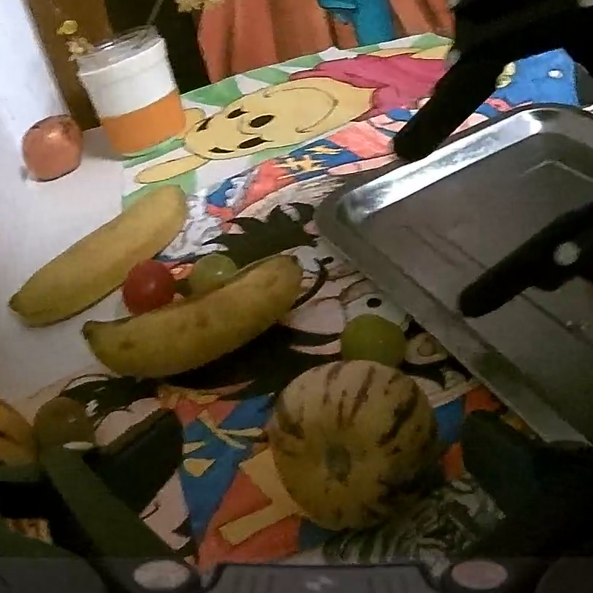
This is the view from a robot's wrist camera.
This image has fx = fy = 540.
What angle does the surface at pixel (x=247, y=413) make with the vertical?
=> 90°
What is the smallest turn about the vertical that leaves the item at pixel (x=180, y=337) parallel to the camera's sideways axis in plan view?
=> 15°
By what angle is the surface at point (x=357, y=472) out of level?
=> 48°
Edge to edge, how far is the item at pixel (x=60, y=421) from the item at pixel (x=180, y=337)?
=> 2.5 centimetres
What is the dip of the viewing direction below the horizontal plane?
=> 38°
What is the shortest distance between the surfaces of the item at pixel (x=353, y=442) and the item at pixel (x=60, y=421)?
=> 9.6 centimetres
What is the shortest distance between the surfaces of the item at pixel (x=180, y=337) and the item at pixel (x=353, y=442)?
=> 7.4 centimetres
